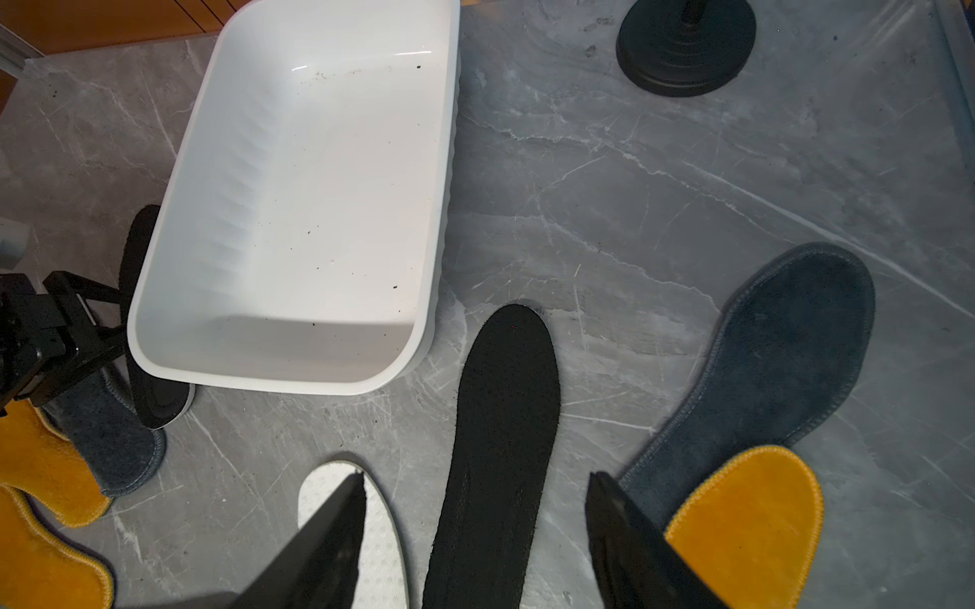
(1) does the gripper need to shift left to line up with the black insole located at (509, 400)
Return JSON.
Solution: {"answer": false}
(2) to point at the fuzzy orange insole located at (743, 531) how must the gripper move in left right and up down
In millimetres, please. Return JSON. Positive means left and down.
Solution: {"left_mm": -169, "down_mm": 134}
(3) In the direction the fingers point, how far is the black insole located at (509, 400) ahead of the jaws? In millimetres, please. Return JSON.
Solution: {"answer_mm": 143}
